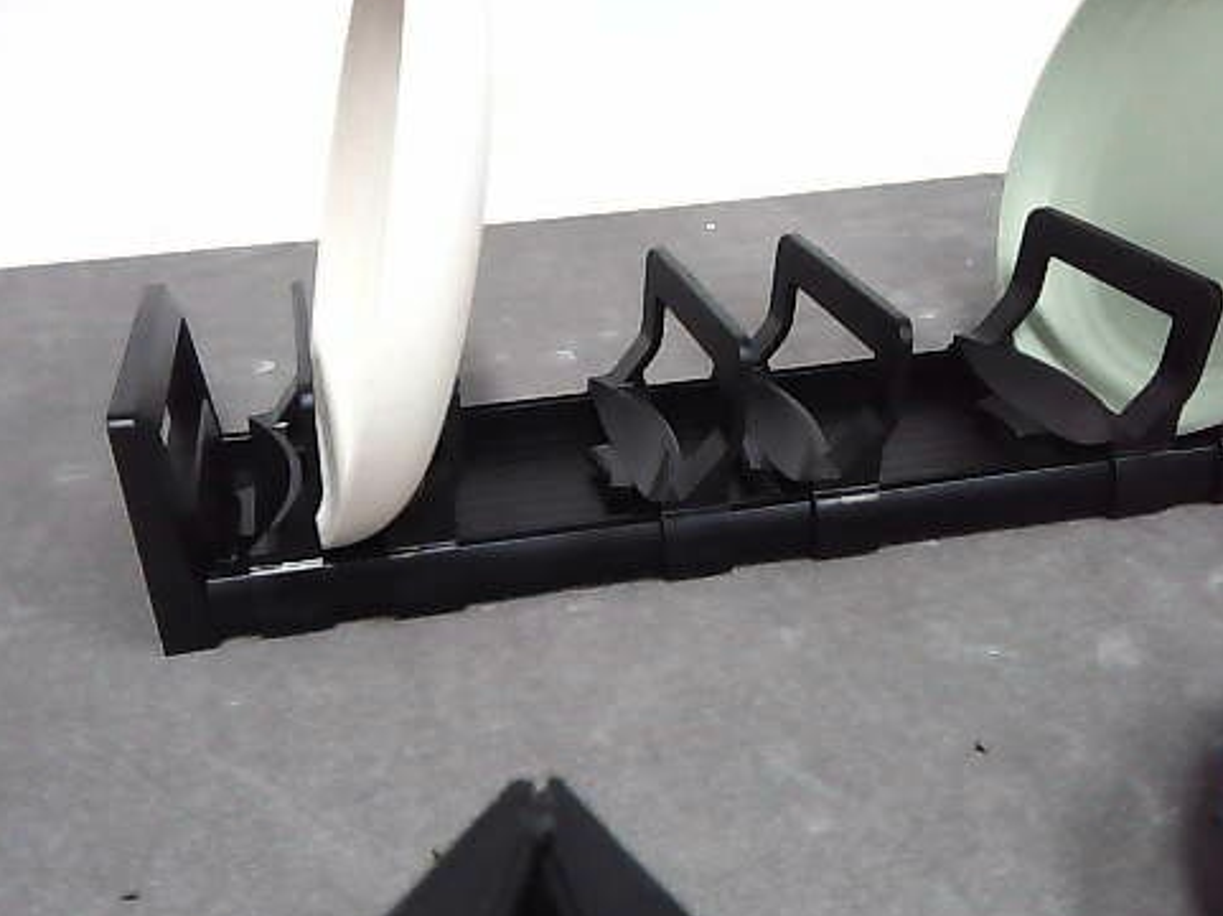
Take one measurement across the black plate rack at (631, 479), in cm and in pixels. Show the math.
True size ≈ 34.2 cm
Opposite edges: (120, 476), (1218, 322)
Size in the image = √((1218 − 120)² + (476 − 322)²) = 1109 px
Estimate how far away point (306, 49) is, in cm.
66.6
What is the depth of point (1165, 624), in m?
0.348
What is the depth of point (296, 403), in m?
0.429
